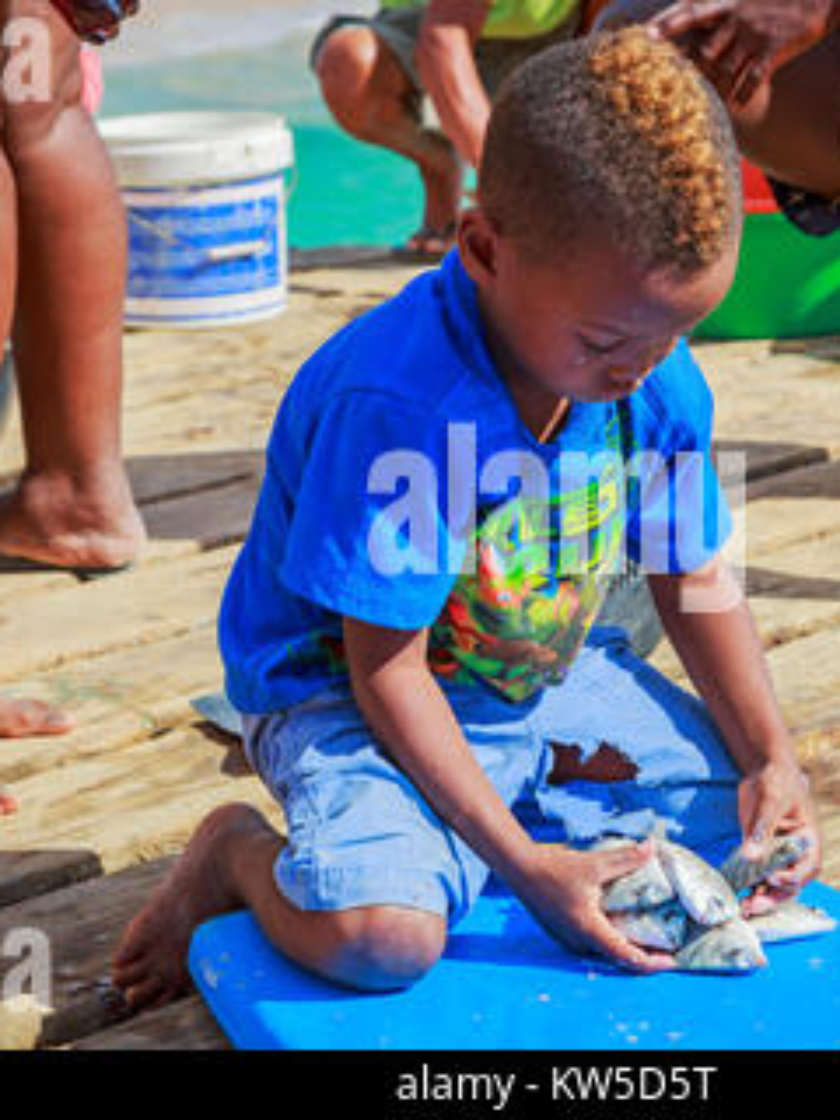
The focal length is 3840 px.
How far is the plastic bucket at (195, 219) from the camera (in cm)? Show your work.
Opposite edges: (195, 110), (195, 326)
True span ~ 25.3 cm
Span in pixels = 326 - 110 = 216 px
Distance = focal length * true span / span in pixels = 3840 * 25.3 / 216 = 449.8 cm
